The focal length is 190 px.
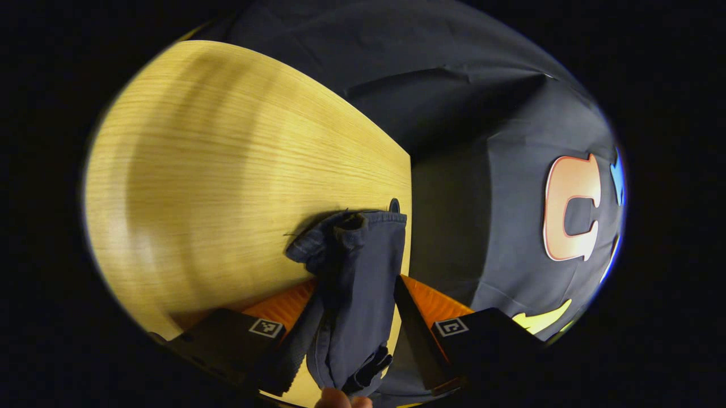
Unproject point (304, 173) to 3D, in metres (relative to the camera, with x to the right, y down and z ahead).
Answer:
(-0.046, -0.032, 0.141)

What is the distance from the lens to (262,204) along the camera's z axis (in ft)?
0.354

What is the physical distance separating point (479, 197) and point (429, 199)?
0.377 ft

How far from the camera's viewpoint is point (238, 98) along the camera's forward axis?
0.079m

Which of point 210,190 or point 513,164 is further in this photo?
point 513,164

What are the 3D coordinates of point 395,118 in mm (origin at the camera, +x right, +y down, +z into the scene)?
(86, -251, 395)

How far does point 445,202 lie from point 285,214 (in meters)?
0.337

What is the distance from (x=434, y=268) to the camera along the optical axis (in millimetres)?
378

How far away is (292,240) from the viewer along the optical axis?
5.10 inches

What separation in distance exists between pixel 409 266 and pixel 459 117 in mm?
419

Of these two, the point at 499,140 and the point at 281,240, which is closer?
the point at 281,240

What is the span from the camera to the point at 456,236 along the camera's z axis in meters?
0.349

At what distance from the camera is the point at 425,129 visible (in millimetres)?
368

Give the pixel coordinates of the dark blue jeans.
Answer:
(358, 284)

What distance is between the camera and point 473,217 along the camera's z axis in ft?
1.066

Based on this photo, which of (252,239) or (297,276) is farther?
(297,276)

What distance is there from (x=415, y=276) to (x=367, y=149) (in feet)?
1.157

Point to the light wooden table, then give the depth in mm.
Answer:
(227, 170), 85 mm

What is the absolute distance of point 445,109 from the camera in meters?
0.329

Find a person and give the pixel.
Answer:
(341, 400)
